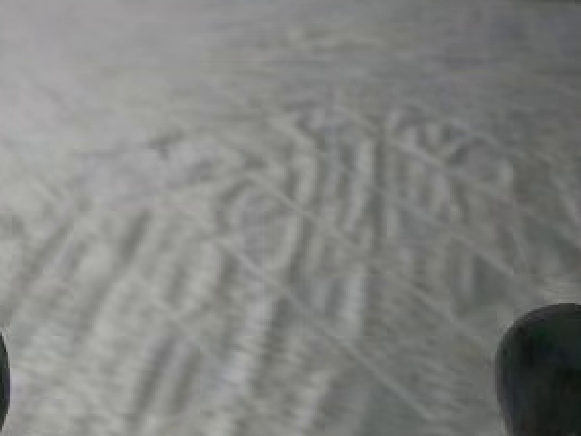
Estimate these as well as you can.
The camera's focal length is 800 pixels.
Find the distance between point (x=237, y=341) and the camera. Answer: About 24.0 inches.
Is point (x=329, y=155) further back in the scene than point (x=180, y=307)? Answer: Yes.
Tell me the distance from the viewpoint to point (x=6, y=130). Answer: About 34.4 inches.
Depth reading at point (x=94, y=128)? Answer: About 35.0 inches.
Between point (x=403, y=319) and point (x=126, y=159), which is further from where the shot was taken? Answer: Point (x=126, y=159).
